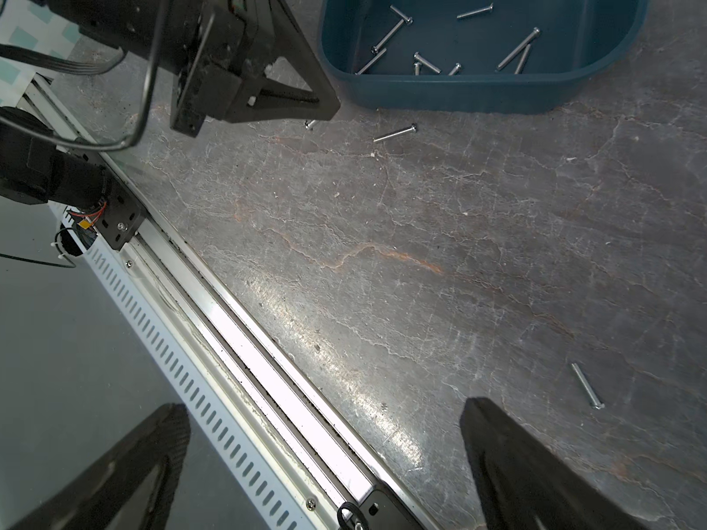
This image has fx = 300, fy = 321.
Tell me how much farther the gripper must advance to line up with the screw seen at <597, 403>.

roughly 9.6cm

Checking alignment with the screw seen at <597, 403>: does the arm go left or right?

right

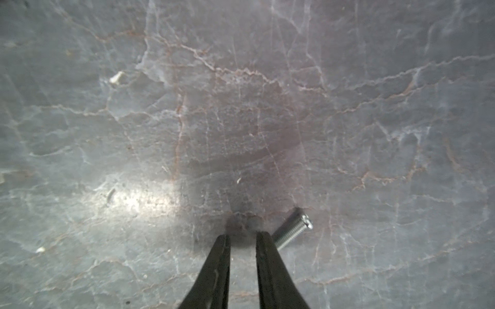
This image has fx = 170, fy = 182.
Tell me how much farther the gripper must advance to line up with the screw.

roughly 1.3cm

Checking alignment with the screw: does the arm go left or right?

right

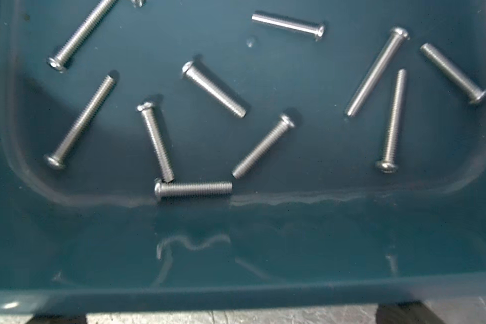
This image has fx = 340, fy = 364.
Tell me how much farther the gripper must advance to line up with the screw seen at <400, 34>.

roughly 8.8cm

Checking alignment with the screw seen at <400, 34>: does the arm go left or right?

right

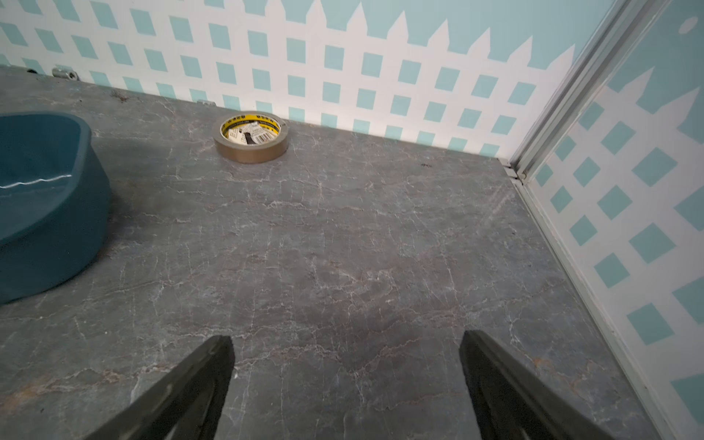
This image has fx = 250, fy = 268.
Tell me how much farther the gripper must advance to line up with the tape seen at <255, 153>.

roughly 25.1cm

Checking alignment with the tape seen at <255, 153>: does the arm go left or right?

left

